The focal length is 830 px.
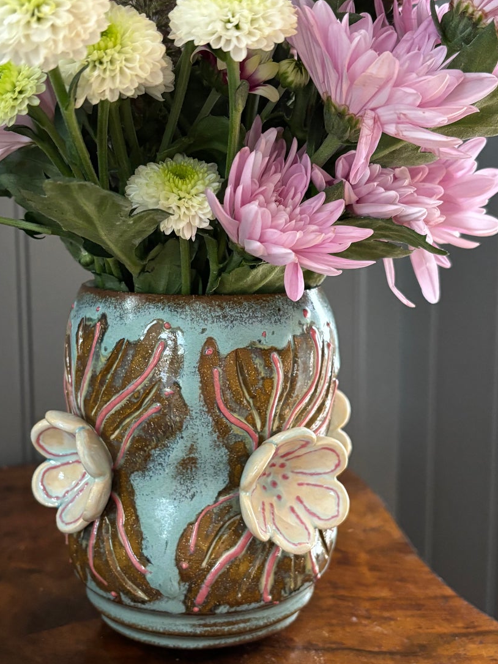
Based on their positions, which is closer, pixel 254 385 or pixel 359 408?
pixel 254 385

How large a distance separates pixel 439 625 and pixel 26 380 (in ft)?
2.01

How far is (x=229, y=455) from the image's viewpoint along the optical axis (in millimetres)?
545

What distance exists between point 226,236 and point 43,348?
0.56 metres

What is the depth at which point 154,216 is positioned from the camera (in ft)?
1.59

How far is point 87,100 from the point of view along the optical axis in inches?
20.1

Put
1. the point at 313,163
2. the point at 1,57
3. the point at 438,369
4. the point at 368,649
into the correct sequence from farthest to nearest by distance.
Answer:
the point at 438,369 → the point at 368,649 → the point at 313,163 → the point at 1,57

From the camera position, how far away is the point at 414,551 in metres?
0.77

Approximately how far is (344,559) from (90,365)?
1.08 ft

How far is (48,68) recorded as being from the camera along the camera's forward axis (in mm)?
409

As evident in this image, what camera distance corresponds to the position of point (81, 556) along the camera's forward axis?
59 cm

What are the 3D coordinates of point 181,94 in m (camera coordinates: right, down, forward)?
(-0.04, -0.15, 0.51)

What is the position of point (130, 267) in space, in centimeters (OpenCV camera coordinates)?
(-8, -4, 54)

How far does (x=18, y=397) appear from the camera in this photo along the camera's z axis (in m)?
1.04

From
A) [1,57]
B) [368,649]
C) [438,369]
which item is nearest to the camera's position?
[1,57]

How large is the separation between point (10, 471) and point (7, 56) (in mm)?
691

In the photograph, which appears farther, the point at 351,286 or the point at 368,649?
the point at 351,286

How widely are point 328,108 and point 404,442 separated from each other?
2.60 ft

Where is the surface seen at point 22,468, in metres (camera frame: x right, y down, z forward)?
(-0.28, 0.17, 1.01)

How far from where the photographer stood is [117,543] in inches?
21.9

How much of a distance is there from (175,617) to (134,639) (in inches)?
2.1

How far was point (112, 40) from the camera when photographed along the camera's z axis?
0.44 m
